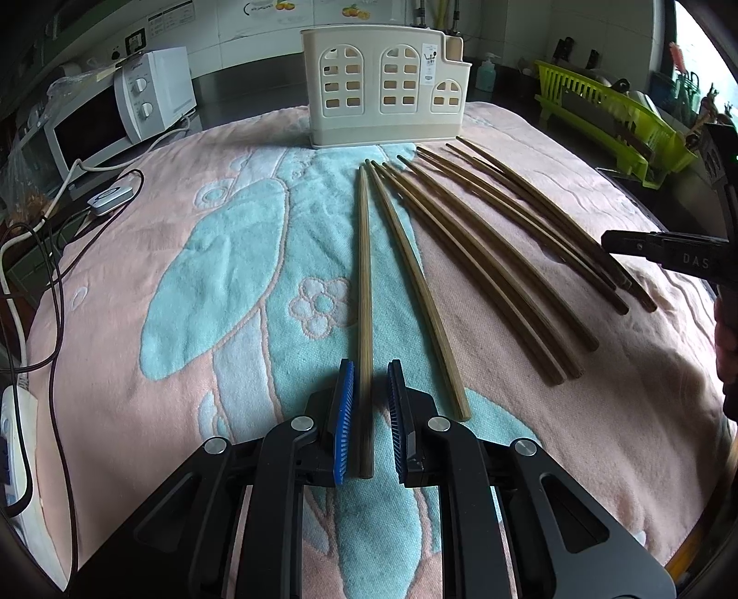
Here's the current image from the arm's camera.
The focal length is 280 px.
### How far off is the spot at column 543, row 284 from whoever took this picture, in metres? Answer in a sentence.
It's 0.159 meters away.

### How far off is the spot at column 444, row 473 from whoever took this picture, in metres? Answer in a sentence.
It's 0.059 meters away.

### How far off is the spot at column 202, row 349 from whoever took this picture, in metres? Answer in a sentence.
It's 0.132 meters away.

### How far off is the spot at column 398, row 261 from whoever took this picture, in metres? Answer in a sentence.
It's 0.173 meters away.

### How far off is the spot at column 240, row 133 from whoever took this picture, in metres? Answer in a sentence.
It's 0.349 meters away.

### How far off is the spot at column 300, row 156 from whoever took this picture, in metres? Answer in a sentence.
It's 0.275 meters away.

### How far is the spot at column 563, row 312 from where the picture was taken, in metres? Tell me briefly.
Roughly 0.148 meters.

